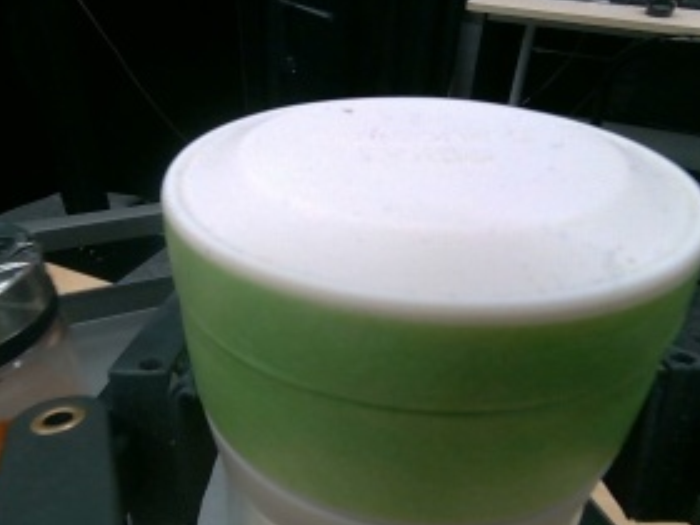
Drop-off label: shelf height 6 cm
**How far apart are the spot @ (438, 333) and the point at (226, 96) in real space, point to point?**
Approx. 1.35 m

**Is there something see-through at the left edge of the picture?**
Yes, a clear object

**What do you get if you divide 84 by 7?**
It's 12

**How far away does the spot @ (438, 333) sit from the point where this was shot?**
Approx. 0.05 m

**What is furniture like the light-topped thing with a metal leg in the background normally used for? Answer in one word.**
Working

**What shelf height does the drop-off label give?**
The label gives a shelf height of 6 cm.

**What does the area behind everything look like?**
A dark, black backdrop

